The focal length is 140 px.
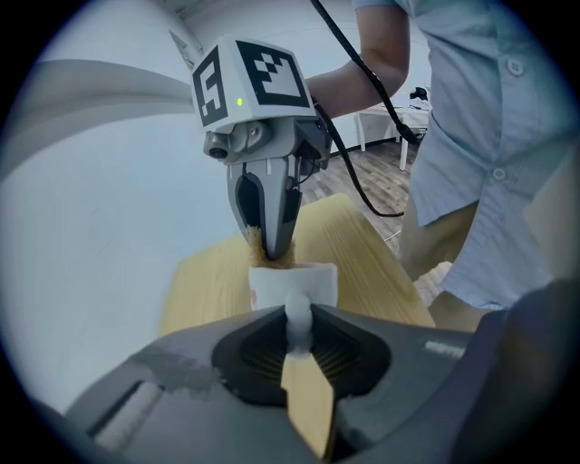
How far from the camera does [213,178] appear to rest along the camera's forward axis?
32.92 inches

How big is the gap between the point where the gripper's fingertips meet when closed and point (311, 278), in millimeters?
17

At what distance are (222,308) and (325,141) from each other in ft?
1.07

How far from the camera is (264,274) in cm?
12.2

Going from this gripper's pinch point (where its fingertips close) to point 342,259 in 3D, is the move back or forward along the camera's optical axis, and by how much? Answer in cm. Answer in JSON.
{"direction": "forward", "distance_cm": 11.6}

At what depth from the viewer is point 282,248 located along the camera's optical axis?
0.464 feet

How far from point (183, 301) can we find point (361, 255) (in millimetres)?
443

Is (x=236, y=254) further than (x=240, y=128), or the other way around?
(x=236, y=254)

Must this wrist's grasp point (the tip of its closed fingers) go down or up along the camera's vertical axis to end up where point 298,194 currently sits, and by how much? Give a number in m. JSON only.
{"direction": "up", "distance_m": 0.090}

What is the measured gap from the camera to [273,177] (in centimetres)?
10.7

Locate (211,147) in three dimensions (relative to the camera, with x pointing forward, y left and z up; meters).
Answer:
(0.097, 0.070, 0.075)

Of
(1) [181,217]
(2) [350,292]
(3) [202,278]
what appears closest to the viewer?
(2) [350,292]

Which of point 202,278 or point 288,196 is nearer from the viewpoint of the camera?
point 288,196

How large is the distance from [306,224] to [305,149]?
212mm

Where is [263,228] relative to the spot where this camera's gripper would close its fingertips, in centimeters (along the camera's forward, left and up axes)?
(2.2, 3.7, 5.8)

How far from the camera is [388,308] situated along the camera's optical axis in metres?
0.15

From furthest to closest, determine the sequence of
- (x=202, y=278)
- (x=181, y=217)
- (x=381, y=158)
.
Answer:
(x=381, y=158) → (x=181, y=217) → (x=202, y=278)

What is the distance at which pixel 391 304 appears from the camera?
152 millimetres

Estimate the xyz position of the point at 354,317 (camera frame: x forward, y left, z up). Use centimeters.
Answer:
(7.1, -3.7, -5.1)

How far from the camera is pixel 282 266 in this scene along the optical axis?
15.0cm

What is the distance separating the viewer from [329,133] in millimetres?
119

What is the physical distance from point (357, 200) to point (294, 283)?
1369 mm

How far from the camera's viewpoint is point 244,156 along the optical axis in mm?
114

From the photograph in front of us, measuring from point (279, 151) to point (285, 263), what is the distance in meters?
0.11

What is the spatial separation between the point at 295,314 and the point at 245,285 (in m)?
0.20

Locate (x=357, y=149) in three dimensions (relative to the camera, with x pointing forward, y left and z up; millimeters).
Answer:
(2095, -1158, 1517)

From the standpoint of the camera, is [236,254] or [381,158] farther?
[381,158]
